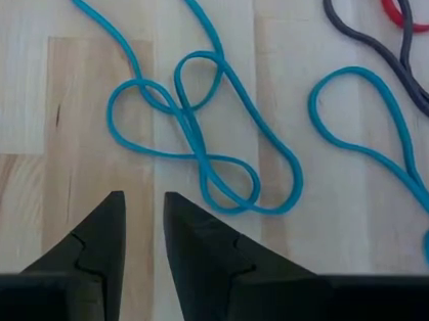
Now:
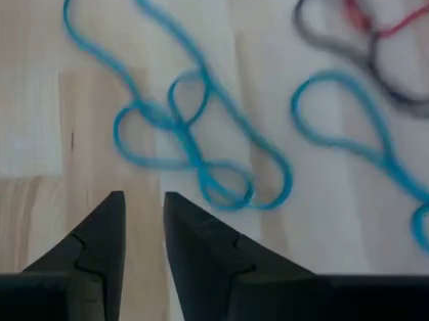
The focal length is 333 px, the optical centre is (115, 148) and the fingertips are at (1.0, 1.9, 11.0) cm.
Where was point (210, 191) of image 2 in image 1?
[211, 187]
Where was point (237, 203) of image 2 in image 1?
[240, 204]
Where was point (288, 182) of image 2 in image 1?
[297, 186]
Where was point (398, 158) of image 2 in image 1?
[417, 170]
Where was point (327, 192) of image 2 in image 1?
[337, 200]
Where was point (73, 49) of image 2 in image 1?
[68, 11]
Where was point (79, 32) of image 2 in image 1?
out of view
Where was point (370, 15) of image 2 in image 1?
[406, 7]
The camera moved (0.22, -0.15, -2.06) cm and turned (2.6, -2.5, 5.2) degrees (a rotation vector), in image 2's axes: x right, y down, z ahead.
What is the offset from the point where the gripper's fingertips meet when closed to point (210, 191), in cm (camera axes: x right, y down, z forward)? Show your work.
Same point in image 1: (211, 187)
Lens distortion: small
Corrected for the turn = (211, 187) rotated by (-2.6, 2.5, -5.2) degrees = (231, 193)
Disparity in x = 231 - 210 = 21 px
Pixels from centre = 231 - 115 = 116 px
Depth = (focal length * move right - pixels from centre * move ahead) / disparity = (333 * 0.22 - 116 * (-2.06)) / 21 = (73.26 - (-238.96)) / 21 = 312.22 / 21 = 14.9 cm
Right of the camera = (x - centre x) * depth / focal length = (210 - 115) * 14.9 / 333 = 4.3 cm
Down from the camera = (y - centre y) * depth / focal length = (191 - 148) * 14.9 / 333 = 1.9 cm
Offset = (right, down, depth) - fingertips = (4.3, 1.9, 14.9) - (1.0, 1.9, 11.0) = (3.3, 0.0, 3.9) cm
Between the fingers? no
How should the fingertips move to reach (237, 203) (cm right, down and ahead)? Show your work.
Same point in image 1: (240, 204)
Lens distortion: small
Corrected for the turn = (240, 204) rotated by (-2.6, 2.5, -5.2) degrees = (263, 208)
Disparity in x = 263 - 237 = 26 px
Pixels from centre = 263 - 115 = 148 px
Depth = (focal length * move right - pixels from centre * move ahead) / disparity = (333 * 0.22 - 148 * (-2.06)) / 26 = (73.26 - (-304.88)) / 26 = 378.14 / 26 = 14.5 cm
Right of the camera = (x - centre x) * depth / focal length = (237 - 115) * 14.5 / 333 = 5.3 cm
Down from the camera = (y - centre y) * depth / focal length = (203 - 148) * 14.5 / 333 = 2.4 cm
Offset = (right, down, depth) - fingertips = (5.3, 2.4, 14.5) - (1.0, 1.9, 11.0) = (4.3, 0.5, 3.5) cm
Between the fingers? no
